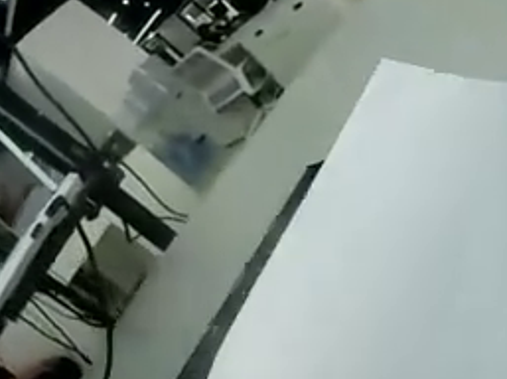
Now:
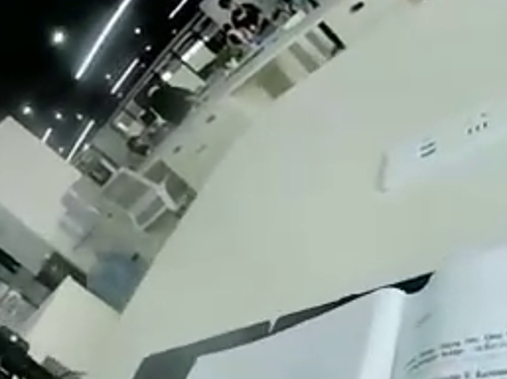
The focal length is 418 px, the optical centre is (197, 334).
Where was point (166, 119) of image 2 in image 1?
[240, 10]
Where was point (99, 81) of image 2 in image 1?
out of view
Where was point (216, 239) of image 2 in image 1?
[376, 66]
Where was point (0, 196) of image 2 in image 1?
[62, 74]
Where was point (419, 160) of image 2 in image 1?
out of view
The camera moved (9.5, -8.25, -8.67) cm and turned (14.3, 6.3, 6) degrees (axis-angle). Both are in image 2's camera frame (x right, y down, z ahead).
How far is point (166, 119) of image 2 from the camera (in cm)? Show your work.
In image 1: (240, 10)
Lens distortion: too large to triangulate
Depth by eye ≈ 426.7 cm
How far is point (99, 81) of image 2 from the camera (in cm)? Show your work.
In image 1: out of view, so can't triangulate
Depth by eye ≈ 434.9 cm
